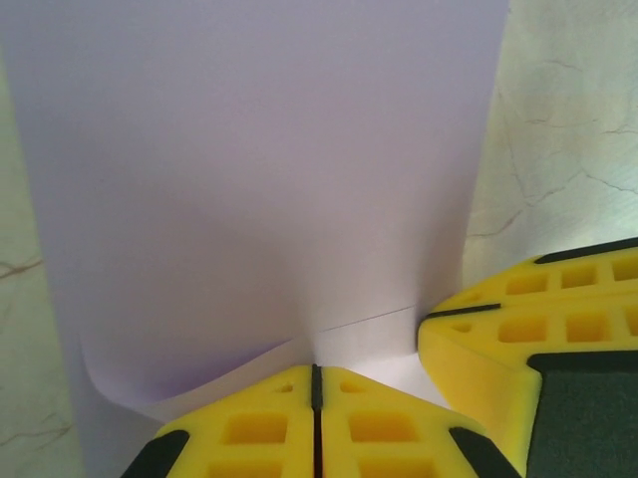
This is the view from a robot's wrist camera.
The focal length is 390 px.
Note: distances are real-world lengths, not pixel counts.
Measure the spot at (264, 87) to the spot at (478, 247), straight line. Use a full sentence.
The 3D distance between the spot at (264, 87) and the spot at (478, 247) comes to 0.083 meters.
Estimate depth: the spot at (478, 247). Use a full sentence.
The range from the camera to the spot at (478, 247) is 0.119 meters.
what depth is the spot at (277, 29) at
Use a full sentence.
The z-distance from the camera to the spot at (277, 29) is 0.066 meters.
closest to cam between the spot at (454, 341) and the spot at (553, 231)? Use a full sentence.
Between the spot at (553, 231) and the spot at (454, 341), the nearer to the camera turns out to be the spot at (454, 341).
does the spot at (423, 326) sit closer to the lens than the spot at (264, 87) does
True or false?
false
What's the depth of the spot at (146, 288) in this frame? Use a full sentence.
Judging by eye, the spot at (146, 288) is 0.066 meters from the camera.
